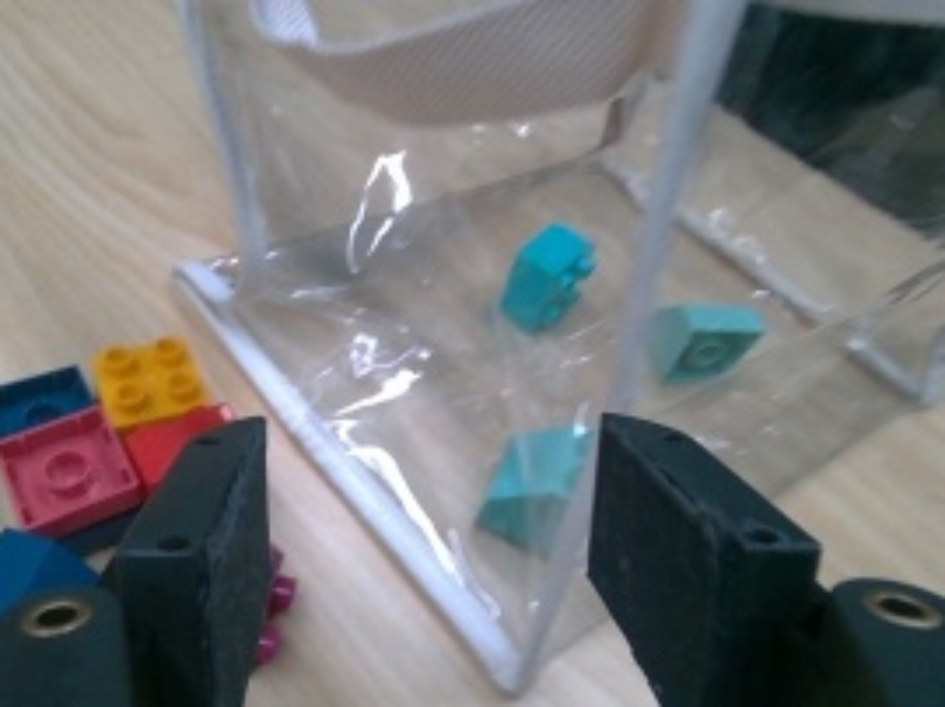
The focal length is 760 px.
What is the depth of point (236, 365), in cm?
27.7
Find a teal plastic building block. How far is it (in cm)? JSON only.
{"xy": [701, 337], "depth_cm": 29.2}
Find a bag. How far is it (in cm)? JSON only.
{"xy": [677, 215], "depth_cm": 13.3}
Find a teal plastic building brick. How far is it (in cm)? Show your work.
Position in the image: (554, 260)
Edge pixels: (521, 323), (572, 232)
Size in pixels = √((572 − 521)² + (323 − 232)²) = 104 px
True size ≈ 4.2 cm
Depth = focal length × true size ÷ size in pixels = 760 × 4.2 ÷ 104 = 30.7 cm
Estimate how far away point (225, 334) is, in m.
0.280
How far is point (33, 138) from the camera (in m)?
0.349
